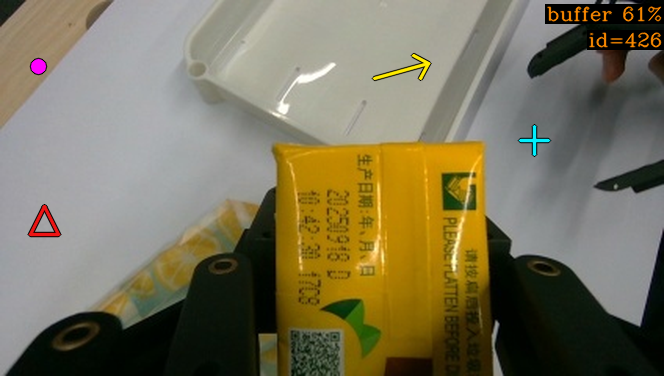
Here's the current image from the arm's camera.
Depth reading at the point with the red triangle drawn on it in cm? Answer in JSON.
{"value_cm": 24.7}

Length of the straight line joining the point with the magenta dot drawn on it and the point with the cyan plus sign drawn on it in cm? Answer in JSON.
{"value_cm": 43.2}

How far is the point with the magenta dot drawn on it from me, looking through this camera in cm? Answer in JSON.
{"value_cm": 29.5}

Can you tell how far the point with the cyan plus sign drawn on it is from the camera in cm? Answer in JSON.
{"value_cm": 28.3}

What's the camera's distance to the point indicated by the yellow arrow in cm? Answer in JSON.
{"value_cm": 30.0}

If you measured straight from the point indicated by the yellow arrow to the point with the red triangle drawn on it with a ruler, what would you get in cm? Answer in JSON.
{"value_cm": 32.9}

